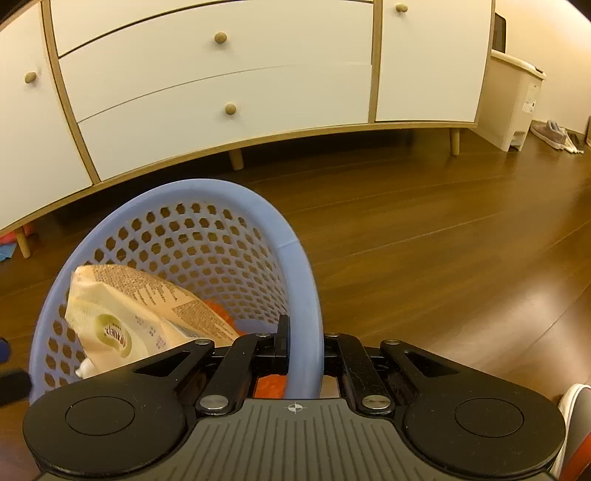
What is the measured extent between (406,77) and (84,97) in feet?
2.334

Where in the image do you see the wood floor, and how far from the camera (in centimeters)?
(443, 241), 51.5 centimeters

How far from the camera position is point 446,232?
0.535m

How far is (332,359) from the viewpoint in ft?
0.289

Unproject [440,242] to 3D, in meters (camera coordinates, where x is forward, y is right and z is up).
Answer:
(0.514, 0.342, 0.021)

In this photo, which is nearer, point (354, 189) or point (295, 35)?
point (295, 35)

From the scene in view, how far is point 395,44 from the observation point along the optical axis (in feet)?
1.484

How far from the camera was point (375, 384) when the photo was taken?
0.060 metres

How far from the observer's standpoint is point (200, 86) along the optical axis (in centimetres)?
45.1

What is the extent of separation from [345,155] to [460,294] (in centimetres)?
57.7

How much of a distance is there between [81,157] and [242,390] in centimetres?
58.2

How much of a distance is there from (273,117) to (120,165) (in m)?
0.346

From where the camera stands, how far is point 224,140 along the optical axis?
54.9 cm

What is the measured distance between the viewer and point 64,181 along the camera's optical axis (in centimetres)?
42.7

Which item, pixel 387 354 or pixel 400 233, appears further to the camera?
pixel 400 233

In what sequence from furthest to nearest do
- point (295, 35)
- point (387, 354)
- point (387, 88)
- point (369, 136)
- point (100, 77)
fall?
1. point (369, 136)
2. point (387, 88)
3. point (295, 35)
4. point (100, 77)
5. point (387, 354)

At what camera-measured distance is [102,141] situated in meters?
0.425

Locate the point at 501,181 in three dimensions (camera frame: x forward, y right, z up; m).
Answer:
(0.711, 0.787, 0.250)
